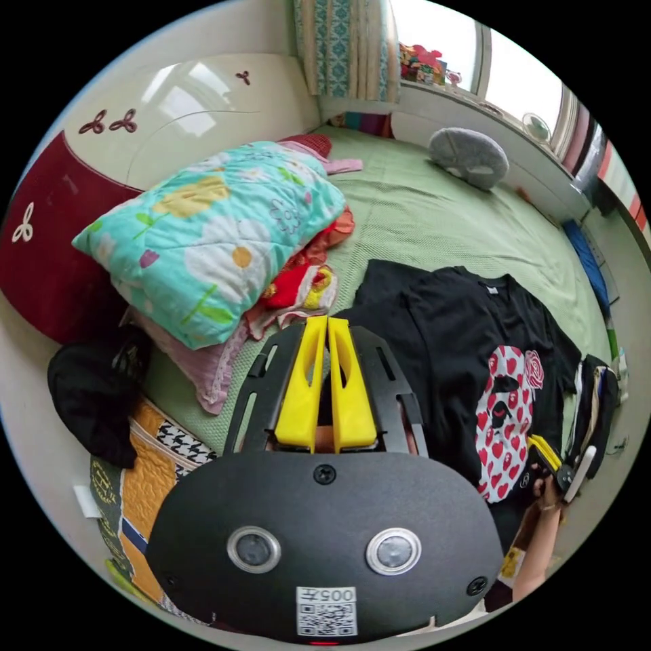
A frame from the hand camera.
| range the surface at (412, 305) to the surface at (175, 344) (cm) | 45.1 |
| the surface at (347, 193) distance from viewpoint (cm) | 54.5 |
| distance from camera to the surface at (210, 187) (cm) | 20.7 |
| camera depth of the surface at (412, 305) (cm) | 35.7 |
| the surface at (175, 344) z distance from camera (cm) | 27.2 |
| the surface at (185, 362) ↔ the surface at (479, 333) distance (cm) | 57.8 |
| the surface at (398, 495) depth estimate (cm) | 4.1 |
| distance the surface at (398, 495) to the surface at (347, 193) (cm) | 71.7 |
